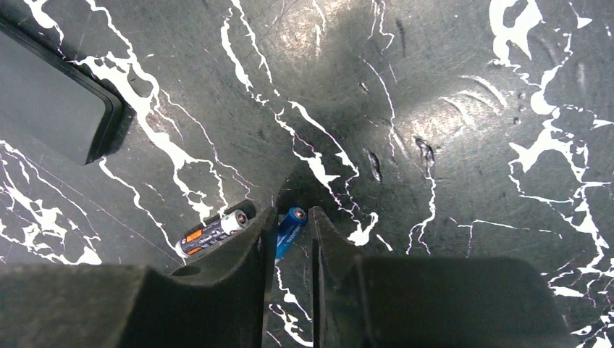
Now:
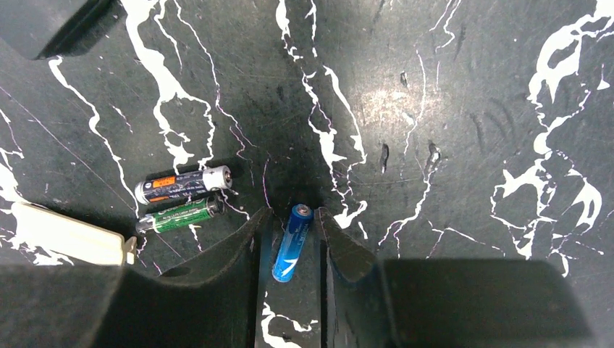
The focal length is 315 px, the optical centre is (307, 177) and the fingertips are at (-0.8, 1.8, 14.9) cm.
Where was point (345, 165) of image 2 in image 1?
[341, 183]
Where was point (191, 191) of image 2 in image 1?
[215, 238]
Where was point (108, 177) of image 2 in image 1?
[157, 242]
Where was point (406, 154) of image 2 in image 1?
[395, 156]
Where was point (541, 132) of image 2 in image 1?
[533, 92]
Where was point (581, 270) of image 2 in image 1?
out of view
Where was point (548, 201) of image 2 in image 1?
[585, 162]
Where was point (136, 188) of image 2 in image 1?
[176, 245]
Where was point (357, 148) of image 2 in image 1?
[346, 164]
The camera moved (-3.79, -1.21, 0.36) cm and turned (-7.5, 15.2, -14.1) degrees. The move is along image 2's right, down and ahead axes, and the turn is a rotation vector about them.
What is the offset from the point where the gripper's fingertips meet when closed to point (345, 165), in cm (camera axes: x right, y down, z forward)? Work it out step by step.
Same point in image 1: (341, 183)
Lens distortion: small
Corrected for the turn = (341, 183) rotated by (7.5, -15.2, 14.1) degrees = (260, 140)
Disparity in x = 260 - 345 = -85 px
Pixels from centre = 260 - 307 = -47 px
Depth = (focal length * move right - pixels from centre * move ahead) / disparity = (315 * (-3.79) - (-47) * 0.36) / (-85) = (-1193.85 - (-16.92)) / (-85) = -1176.93 / (-85) = 13.8 cm
Right of the camera = (x - centre x) * depth / focal length = (345 - 307) * 13.8 / 315 = 1.7 cm
Down from the camera = (y - centre y) * depth / focal length = (165 - 177) * 13.8 / 315 = -0.5 cm
From the fingertips = (right, down, depth) - fingertips = (1.7, -0.5, 13.8) - (-0.8, 1.8, 14.9) = (2.5, -2.3, -1.1) cm
If I closed now, would that point be between the fingertips? no
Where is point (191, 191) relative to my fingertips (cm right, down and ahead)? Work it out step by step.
Same point in image 1: (215, 238)
Lens distortion: small
Corrected for the turn = (215, 238) rotated by (7.5, -15.2, 14.1) degrees = (108, 163)
Disparity in x = 108 - 191 = -83 px
Pixels from centre = 108 - 307 = -199 px
Depth = (focal length * move right - pixels from centre * move ahead) / disparity = (315 * (-3.79) - (-199) * 0.36) / (-83) = (-1193.85 - (-71.64)) / (-83) = -1122.21 / (-83) = 13.5 cm
Right of the camera = (x - centre x) * depth / focal length = (191 - 307) * 13.5 / 315 = -5.0 cm
Down from the camera = (y - centre y) * depth / focal length = (191 - 177) * 13.5 / 315 = 0.6 cm
From the fingertips = (right, down, depth) - fingertips = (-5.0, 0.6, 13.5) - (-0.8, 1.8, 14.9) = (-4.2, -1.2, -1.4) cm
If I closed now, would that point be between the fingertips? no
